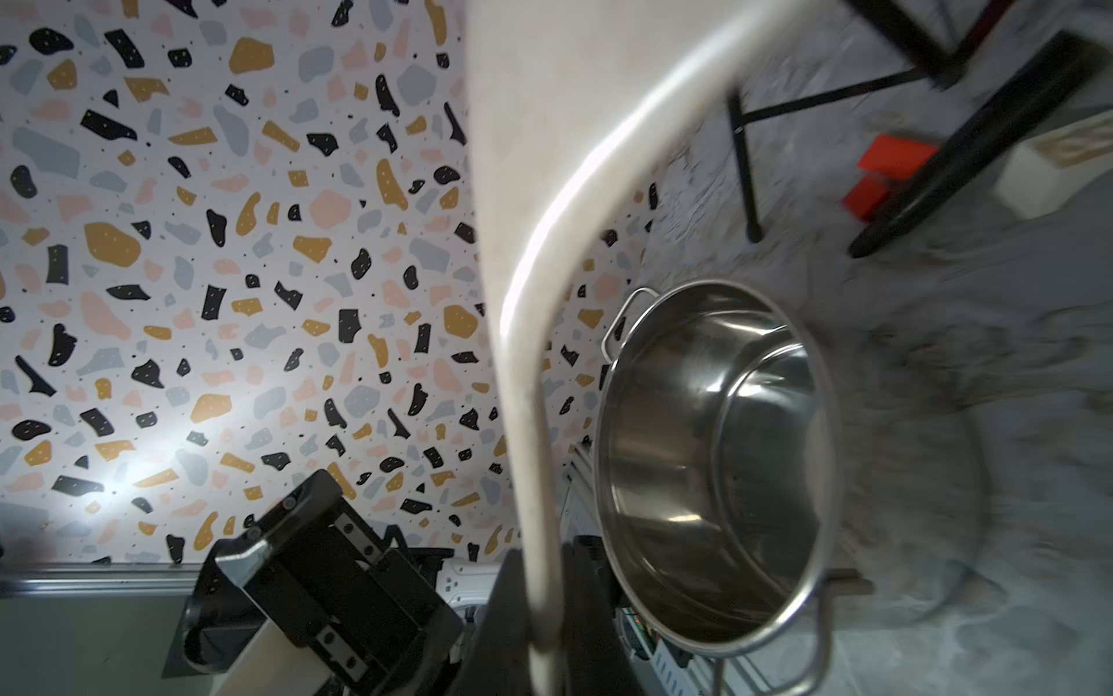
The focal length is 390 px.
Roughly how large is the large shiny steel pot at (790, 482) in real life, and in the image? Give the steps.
True size: about 29.6 cm
Edge pixels: (693, 651), (842, 335)
Size in the image = sqrt((842 - 693)^2 + (651 - 335)^2) = 349 px
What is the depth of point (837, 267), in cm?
39.1
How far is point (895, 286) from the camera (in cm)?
33.9
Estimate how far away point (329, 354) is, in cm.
67.2
